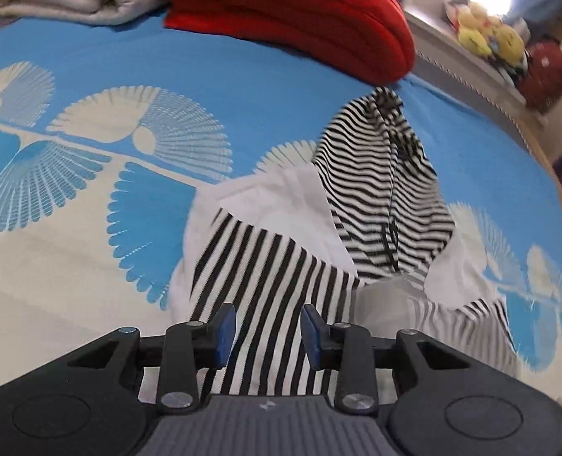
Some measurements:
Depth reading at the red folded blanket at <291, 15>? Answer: About 0.533 m.
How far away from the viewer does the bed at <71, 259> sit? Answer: Its depth is about 0.270 m.
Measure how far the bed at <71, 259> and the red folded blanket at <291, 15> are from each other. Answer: My estimate is 0.596 m.
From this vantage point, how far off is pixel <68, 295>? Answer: About 0.251 m.
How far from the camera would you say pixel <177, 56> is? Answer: Depth: 0.504 m.
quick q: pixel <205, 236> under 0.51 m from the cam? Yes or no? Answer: Yes
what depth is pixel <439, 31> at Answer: It's 0.898 m away.
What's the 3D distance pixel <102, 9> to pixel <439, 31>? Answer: I get 1.128 m.
